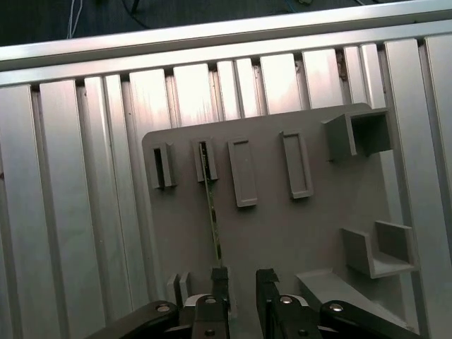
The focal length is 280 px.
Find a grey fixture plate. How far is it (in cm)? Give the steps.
Position in the image: (284, 233)
Edges: (158, 241), (387, 207)
Apparent size = √((387 - 158)² + (241 - 207)²) = 232 px
True size ≈ 20.4 cm
Distance = focal length · true size / apparent size = 280 · 20.4 / 232 = 24.6 cm
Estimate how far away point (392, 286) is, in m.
0.246
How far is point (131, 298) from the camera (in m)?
0.243
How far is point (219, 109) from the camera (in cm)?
25.3
